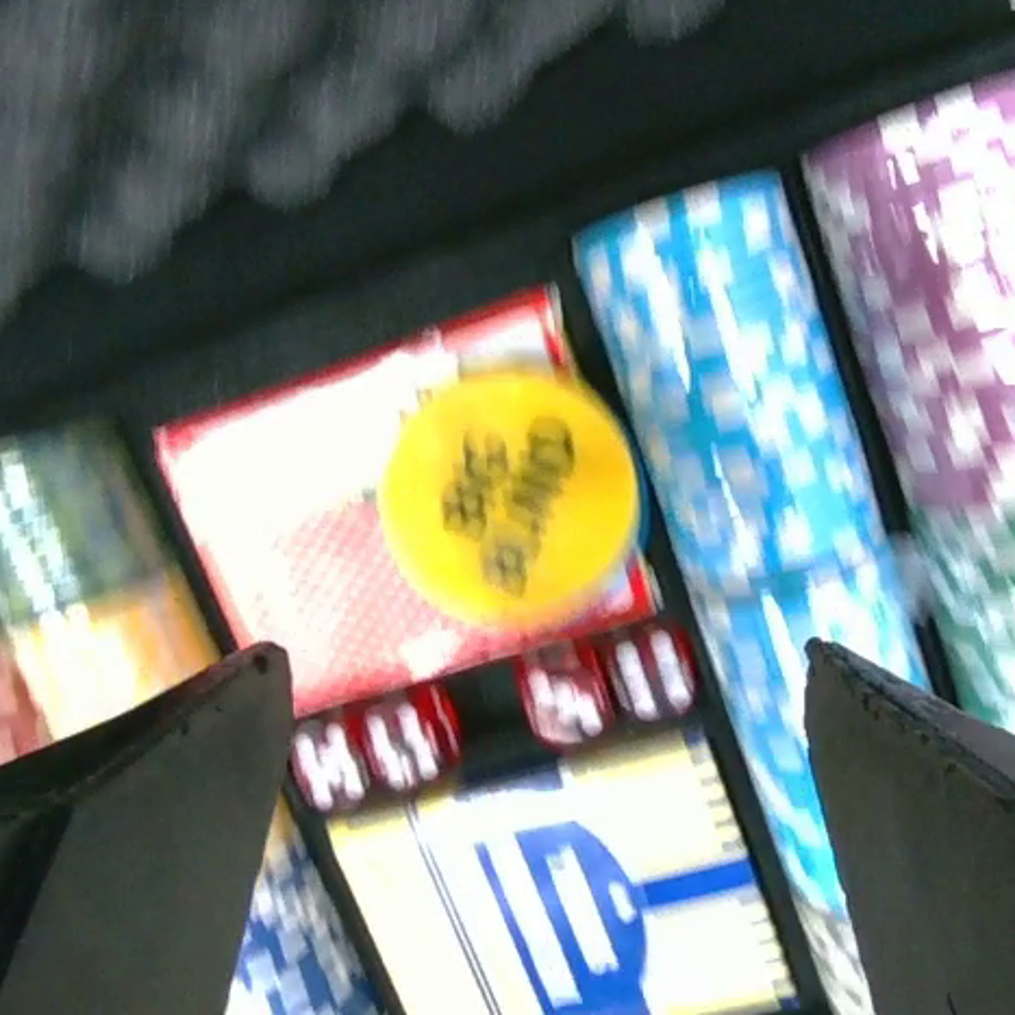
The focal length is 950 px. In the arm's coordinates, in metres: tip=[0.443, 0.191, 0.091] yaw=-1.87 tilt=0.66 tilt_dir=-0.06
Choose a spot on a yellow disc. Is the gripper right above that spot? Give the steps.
Yellow disc: pixel (509, 496)
Where the gripper would land: (578, 612)
Offset right in the image ~ -0.013 m
Offset up in the image ~ 0.022 m
Image right, in the arm's axes = (cos(yaw), sin(yaw)) = (cos(-1.87), sin(-1.87)) = (-0.295, -0.956)
Image up, in the arm's axes = (-sin(yaw), cos(yaw)) = (0.956, -0.295)
Move = offset right * image right + offset up * image up = -0.013 * (-0.295, -0.956) + 0.022 * (0.956, -0.295) = (0.025, 0.006) m
Target = tip + move = (0.443, 0.191) + (0.025, 0.006) = (0.468, 0.197) m
Distance to move = sqrt(0.025**2 + 0.006**2) = 0.026 m
Lined up (within 0.02 m)? 0.026 >= 0.02, so no
